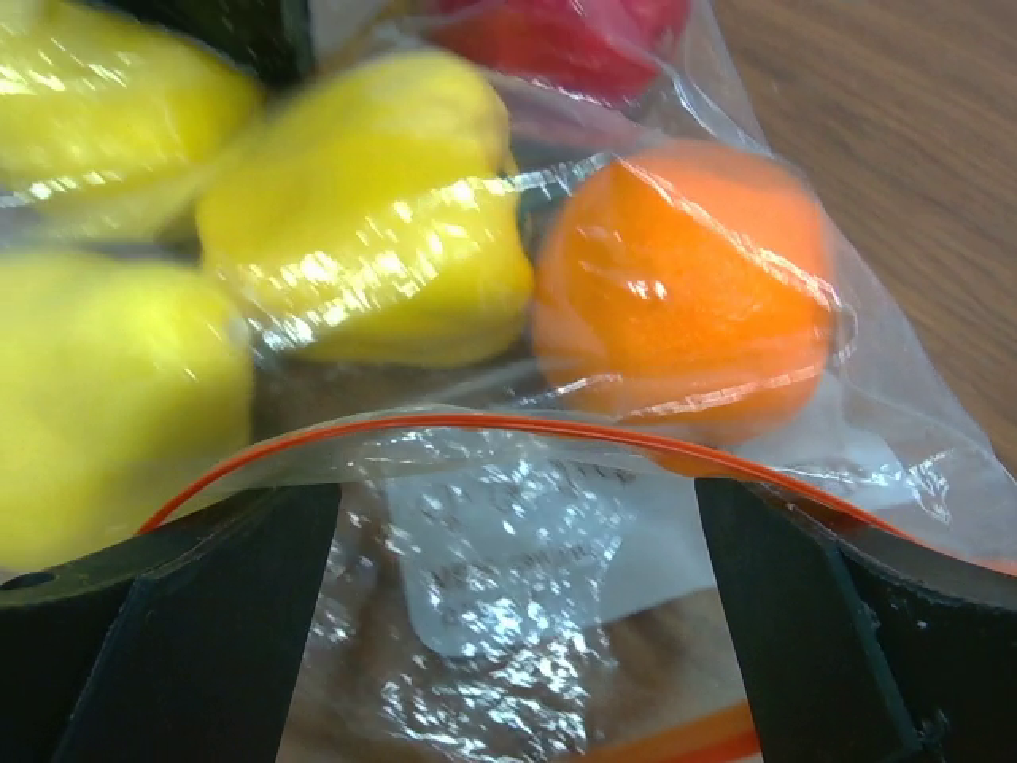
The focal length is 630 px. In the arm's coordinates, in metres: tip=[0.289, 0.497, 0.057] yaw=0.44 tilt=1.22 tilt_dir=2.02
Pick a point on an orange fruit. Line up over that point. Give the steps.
Orange fruit: pixel (684, 286)
Going straight down, the gripper lands at: (517, 493)
Error right in the image ≈ 0.036 m
Error up in the image ≈ 0.033 m
Image right, in the arm's axes = (cos(yaw), sin(yaw)) = (cos(0.44), sin(0.44)) = (0.905, 0.426)
Image up, in the arm's axes = (-sin(yaw), cos(yaw)) = (-0.426, 0.905)
Move = error right × image right + error up × image up = 0.036 × (0.905, 0.426) + 0.033 × (-0.426, 0.905) = (0.019, 0.045) m
Goal = tip + move = (0.289, 0.497) + (0.019, 0.045) = (0.308, 0.542) m
Distance to move = √(0.019² + 0.045²) = 0.049 m
Lined up to begin with (within 0.02 m)? 0.049 ≥ 0.02, so no
